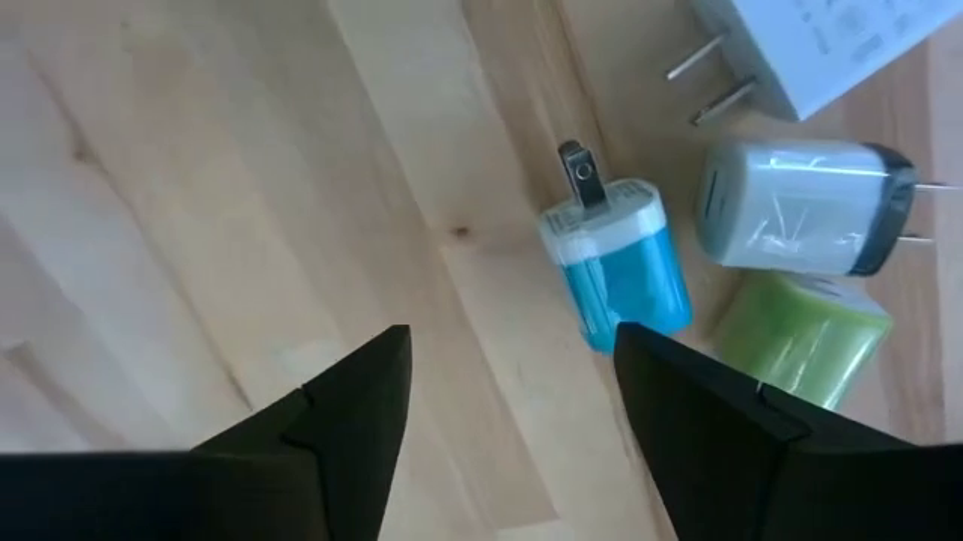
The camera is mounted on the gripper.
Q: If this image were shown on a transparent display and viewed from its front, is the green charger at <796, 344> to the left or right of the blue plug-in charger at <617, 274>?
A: right
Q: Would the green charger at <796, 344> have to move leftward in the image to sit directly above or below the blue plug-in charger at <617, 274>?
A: yes
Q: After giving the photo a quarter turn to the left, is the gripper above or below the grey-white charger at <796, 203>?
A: below
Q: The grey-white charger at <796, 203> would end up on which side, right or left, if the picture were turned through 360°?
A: right
